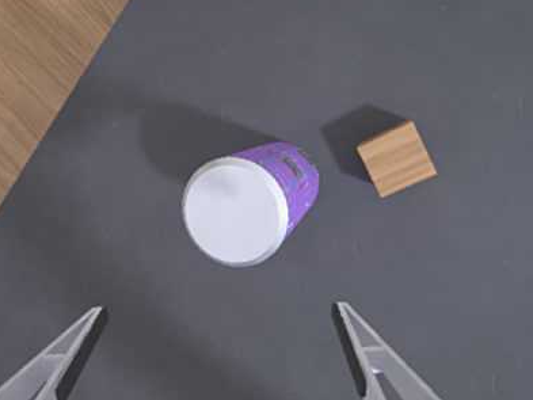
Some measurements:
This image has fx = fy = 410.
Straight-line range from the fingertips to the can: 98 mm.
Lining up the fingers on the point at (343, 137) means moving them 88 mm to the right and 25 mm up.
The TCP must translate sideways to align with the block, by 112 mm to the right.
Centering the tool tip on the point at (111, 33) calls for a sideways translation of 109 mm to the left.
In the camera picture, the jaws need to travel toward the block by going up.
Depth-wise, along the approach, the block lies in front of the fingers by 149 mm.
Depth-wise, along the approach, the point at (111, 33) lies in front of the fingers by 278 mm.
